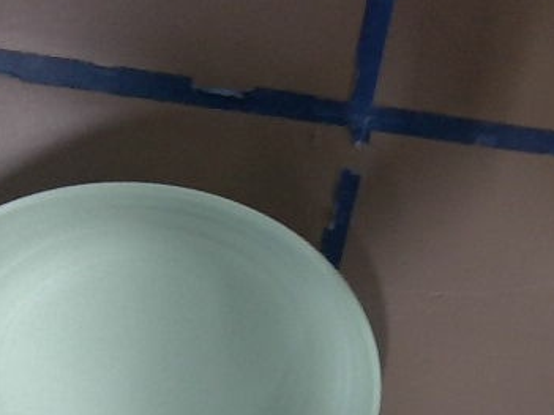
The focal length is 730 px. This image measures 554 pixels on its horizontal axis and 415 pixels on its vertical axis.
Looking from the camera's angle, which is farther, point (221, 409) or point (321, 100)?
point (221, 409)

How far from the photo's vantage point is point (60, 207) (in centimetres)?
26.0

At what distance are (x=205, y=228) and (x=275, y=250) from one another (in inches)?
1.08

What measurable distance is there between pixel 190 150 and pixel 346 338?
0.320 feet

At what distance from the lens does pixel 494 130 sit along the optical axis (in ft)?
0.93

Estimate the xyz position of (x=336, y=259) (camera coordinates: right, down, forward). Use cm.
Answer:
(2.5, 2.2, 30.1)

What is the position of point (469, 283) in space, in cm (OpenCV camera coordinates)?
(8.3, 3.3, 31.1)

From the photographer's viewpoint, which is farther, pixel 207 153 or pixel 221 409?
pixel 221 409

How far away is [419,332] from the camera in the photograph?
1.046 ft

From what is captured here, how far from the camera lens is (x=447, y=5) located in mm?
264

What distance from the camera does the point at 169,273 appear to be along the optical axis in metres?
0.29

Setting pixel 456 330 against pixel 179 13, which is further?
pixel 456 330

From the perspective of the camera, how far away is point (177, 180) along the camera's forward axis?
11.04 inches

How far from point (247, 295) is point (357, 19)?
0.381 feet

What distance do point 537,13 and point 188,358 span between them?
193mm

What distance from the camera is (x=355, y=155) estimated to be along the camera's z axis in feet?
0.93

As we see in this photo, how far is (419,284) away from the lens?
309 mm

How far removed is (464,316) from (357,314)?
65mm

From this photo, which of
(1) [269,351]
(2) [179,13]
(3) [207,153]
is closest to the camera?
(2) [179,13]

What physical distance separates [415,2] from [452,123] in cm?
4.8

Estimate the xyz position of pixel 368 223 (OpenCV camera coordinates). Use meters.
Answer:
(0.037, 0.006, 0.295)

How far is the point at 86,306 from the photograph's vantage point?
11.58 inches

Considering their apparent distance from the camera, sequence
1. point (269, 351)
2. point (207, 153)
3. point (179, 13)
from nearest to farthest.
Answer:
point (179, 13), point (207, 153), point (269, 351)
